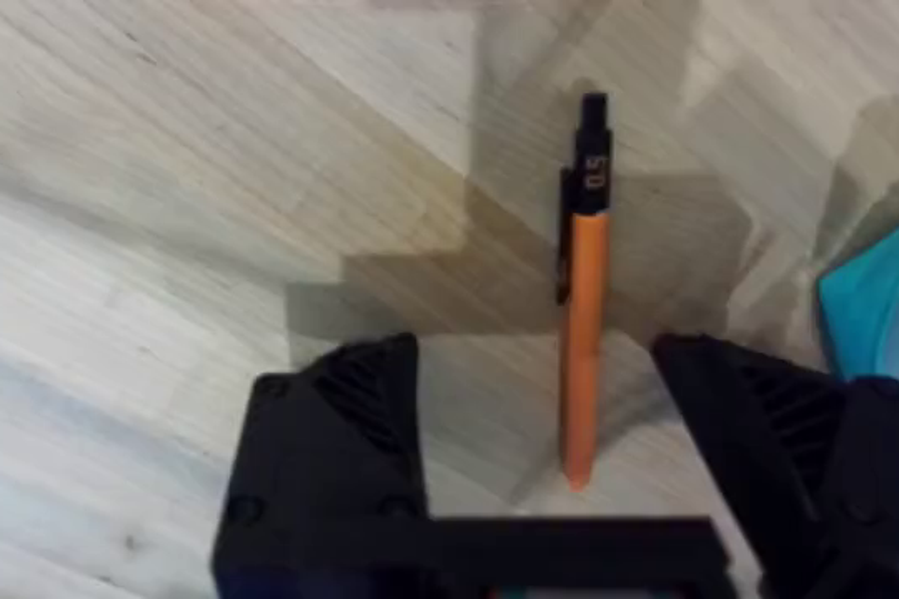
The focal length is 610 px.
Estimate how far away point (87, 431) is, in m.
0.219
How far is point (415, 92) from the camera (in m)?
0.166
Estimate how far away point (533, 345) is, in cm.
20.6
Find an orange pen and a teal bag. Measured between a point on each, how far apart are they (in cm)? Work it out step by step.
Orange pen: pixel (586, 180), depth ≈ 16.8 cm
Teal bag: pixel (878, 292), depth ≈ 17.9 cm
Gap in the image plane ≈ 9.5 cm
Depth gap = 17.9 − 16.8 = 1.1 cm
Distance = √(gap in the image plane² + depth gap²) = √(9.5² + 1.1²) = 9.6 cm
